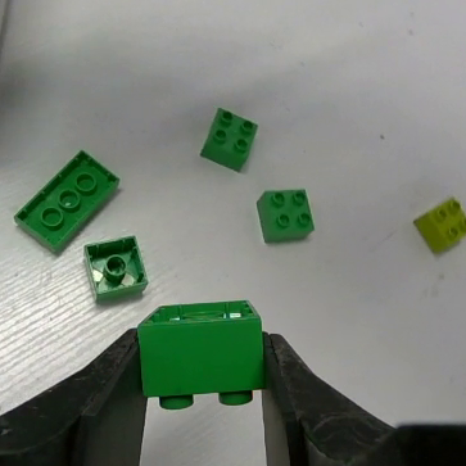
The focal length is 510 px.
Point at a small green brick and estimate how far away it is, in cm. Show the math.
Position in the image: (231, 134)
Edge pixels: (221, 163), (239, 117)
Apparent span = √((239 - 221)² + (163 - 117)²) = 49 px
True span ≈ 3.6 cm
Depth = focal length × true span / apparent span = 510 × 3.6 / 49 = 37.5 cm
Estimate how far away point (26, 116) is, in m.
0.34
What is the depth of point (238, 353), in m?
0.13
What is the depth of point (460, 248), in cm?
41.1
